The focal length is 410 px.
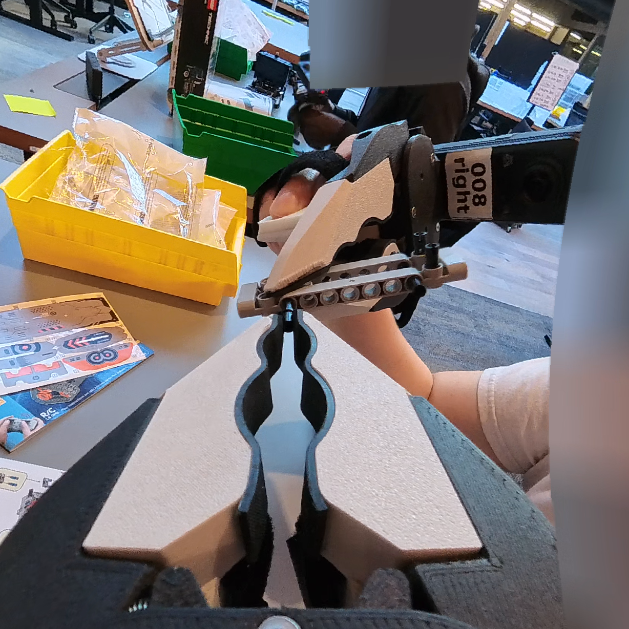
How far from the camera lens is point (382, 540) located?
0.205 feet

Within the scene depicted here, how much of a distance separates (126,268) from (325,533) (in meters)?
0.560

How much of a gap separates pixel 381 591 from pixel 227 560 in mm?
28

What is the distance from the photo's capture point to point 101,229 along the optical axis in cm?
51.3

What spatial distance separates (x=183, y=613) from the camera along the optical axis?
0.158 feet

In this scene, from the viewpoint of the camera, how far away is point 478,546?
0.062 meters

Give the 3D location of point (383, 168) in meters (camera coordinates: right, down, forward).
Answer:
(0.033, -0.069, 0.213)

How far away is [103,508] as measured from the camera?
0.065 metres

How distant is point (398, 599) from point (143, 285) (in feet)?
1.917

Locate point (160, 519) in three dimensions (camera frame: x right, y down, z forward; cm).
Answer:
(-2.6, 3.5, 6.4)

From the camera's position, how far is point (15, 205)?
0.485 m

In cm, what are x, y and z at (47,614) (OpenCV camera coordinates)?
(-3.7, 4.2, 5.0)

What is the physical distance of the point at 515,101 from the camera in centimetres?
417.4

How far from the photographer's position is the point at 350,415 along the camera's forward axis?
8.9cm

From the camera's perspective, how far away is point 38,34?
3565 mm

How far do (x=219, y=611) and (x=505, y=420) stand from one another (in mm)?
399
